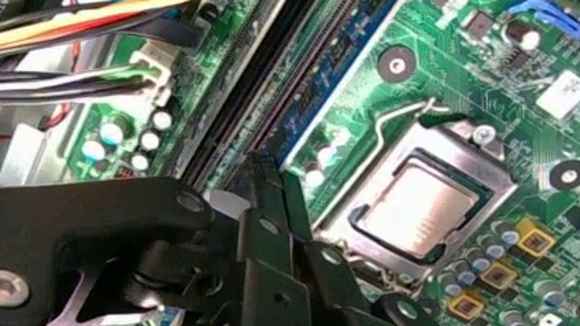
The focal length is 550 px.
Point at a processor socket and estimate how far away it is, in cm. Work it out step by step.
Pixel: (412, 207)
Endpoints: (361, 258), (472, 143)
Apparent span = sqrt((472 - 361)**2 + (258 - 143)**2) = 160 px
Physical span ~ 5.7 cm
Distance = focal length * physical span / apparent span = 550 * 5.7 / 160 = 19.6 cm
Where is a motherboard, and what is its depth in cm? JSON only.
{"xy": [449, 63], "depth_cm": 17.1}
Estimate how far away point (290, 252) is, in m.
0.123
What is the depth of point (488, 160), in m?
0.183
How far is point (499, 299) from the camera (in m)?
0.220
